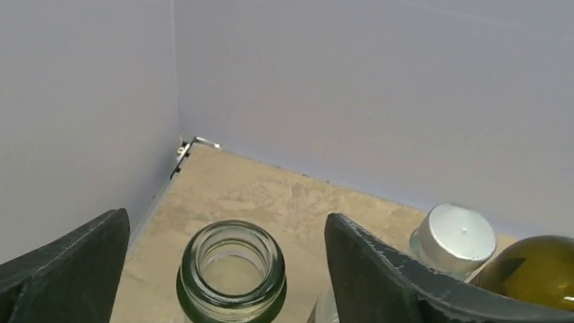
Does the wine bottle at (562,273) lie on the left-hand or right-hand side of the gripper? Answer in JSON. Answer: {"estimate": "right"}
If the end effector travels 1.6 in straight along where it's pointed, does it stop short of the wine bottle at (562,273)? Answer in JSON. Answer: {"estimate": false}
